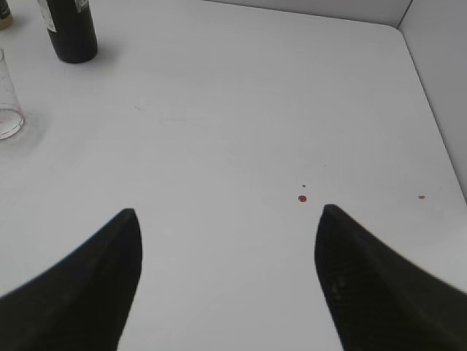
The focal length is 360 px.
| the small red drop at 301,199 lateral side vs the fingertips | right |
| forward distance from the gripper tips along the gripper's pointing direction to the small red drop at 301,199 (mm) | 244 |
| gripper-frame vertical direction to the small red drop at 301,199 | down |
